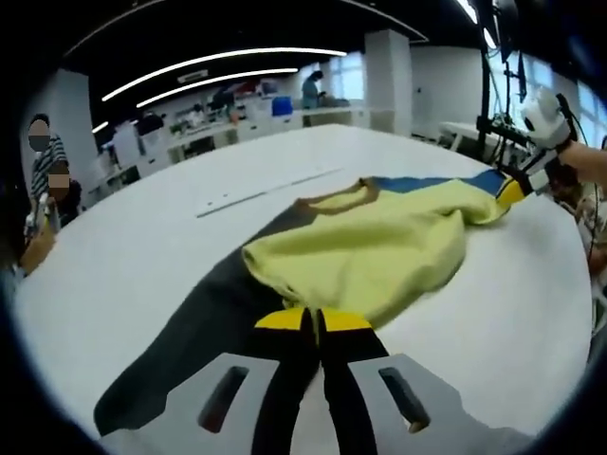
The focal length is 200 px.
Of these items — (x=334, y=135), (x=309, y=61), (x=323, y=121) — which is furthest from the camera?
(x=309, y=61)

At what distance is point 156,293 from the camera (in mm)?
166

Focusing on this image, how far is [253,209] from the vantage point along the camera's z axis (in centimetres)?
30.0

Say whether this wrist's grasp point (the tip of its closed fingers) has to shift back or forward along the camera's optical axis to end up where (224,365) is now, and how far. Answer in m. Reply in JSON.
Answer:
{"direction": "back", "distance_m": 0.071}

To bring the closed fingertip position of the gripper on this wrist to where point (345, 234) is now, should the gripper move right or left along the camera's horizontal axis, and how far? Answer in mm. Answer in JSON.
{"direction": "right", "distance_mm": 32}

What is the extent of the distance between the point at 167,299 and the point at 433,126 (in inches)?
185.58

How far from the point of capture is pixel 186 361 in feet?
0.342

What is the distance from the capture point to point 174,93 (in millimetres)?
3461

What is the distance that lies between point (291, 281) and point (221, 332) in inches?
2.86

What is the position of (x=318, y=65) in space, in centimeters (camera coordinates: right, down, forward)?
(18.1, -442.6, 437.3)

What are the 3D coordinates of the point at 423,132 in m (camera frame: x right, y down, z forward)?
(2.471, -2.020, 3.622)

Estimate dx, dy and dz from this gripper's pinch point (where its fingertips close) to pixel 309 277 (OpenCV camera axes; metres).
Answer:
(0.001, -0.010, 0.022)

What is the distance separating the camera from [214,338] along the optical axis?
0.125 meters

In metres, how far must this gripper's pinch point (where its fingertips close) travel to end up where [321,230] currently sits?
0.069

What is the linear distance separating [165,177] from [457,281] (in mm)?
830

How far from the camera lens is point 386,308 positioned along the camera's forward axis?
13.1 centimetres

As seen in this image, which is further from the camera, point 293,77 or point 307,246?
point 293,77

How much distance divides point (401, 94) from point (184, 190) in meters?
4.181

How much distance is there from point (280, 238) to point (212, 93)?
5.792m

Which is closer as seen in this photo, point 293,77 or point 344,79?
point 344,79

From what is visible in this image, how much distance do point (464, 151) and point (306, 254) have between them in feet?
6.736

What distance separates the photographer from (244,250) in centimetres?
16.6

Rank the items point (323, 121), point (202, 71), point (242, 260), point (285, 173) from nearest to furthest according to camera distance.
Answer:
point (242, 260) → point (285, 173) → point (323, 121) → point (202, 71)

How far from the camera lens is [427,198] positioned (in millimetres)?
212

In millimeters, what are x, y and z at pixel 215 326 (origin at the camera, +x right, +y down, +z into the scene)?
(-78, 84, 135)

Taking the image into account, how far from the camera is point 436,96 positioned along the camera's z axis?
2915mm

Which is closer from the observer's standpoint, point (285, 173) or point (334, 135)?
point (285, 173)
